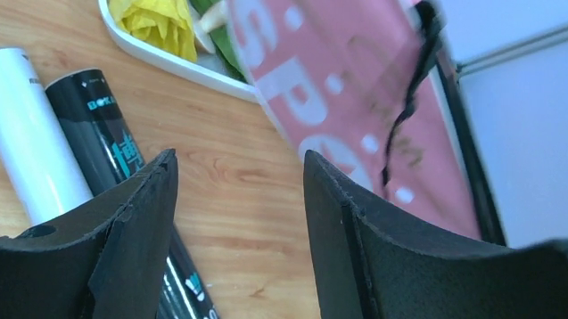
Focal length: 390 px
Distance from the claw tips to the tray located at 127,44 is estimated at 35 cm.
